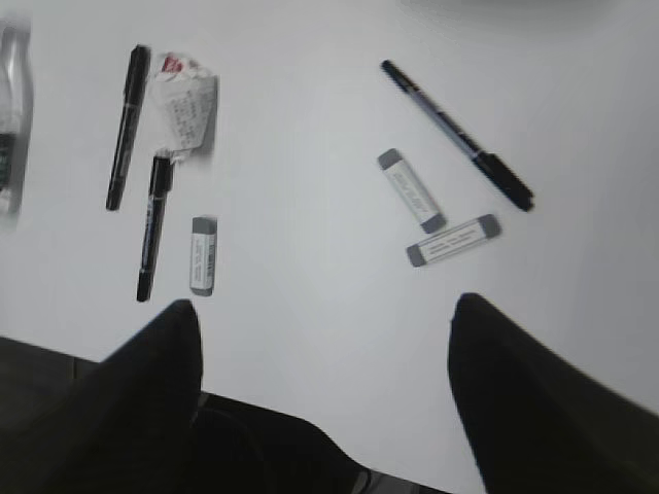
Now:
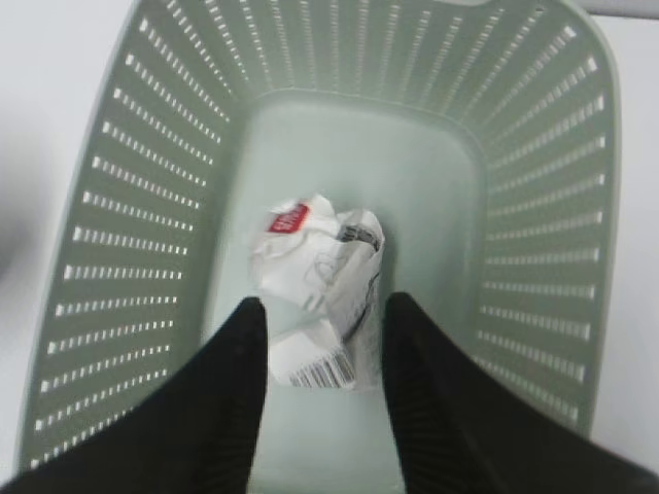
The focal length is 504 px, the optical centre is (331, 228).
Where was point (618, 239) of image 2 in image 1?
out of view
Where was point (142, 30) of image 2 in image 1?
out of view
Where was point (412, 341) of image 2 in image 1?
on the gripper
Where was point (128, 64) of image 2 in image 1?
out of view
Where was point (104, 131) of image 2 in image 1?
out of view
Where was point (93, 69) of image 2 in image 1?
out of view
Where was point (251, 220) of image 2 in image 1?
out of view
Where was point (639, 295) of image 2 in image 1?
out of view
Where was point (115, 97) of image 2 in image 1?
out of view
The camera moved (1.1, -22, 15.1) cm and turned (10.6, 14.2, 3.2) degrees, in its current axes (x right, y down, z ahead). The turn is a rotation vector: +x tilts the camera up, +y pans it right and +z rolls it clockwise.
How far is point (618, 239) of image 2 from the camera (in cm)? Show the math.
Same point in image 1: out of view, so can't triangulate
Depth ~ 22.7 cm
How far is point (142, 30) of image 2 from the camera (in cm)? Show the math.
Same point in image 1: out of view, so can't triangulate
Depth ~ 15.6 cm
